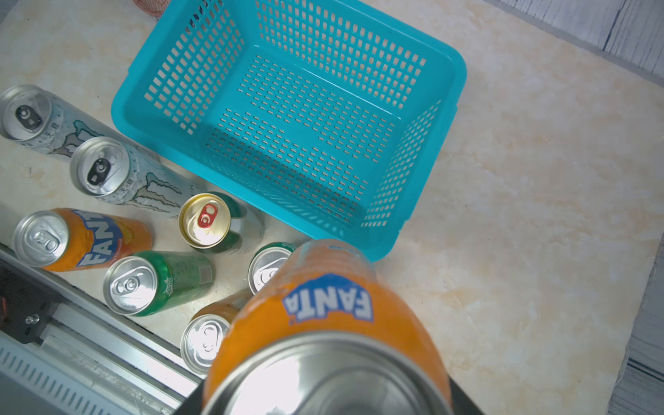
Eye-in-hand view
Input: The silver-lidded green can @ <153, 281> width?
A. 92 mm
B. 60 mm
C. 39 mm
Output: B.
